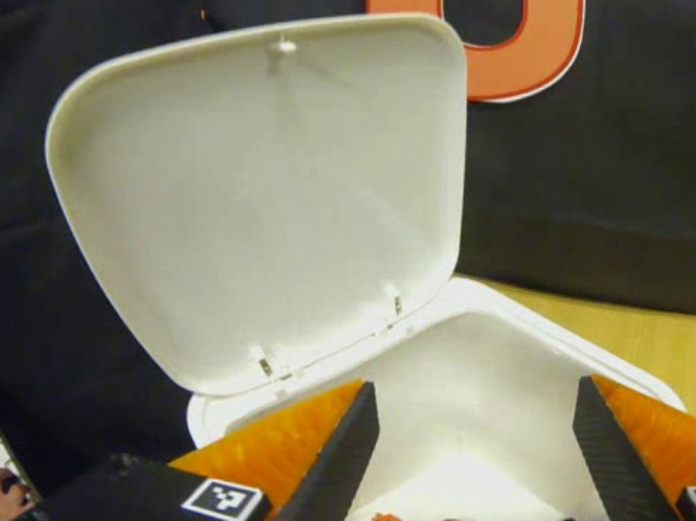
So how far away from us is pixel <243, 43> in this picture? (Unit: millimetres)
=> Looks like 154 millimetres.
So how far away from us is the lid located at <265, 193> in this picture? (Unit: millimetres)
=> Looks like 202 millimetres.
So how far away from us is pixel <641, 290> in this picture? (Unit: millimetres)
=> Looks like 487 millimetres.
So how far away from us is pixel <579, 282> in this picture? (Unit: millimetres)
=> Looks like 531 millimetres.
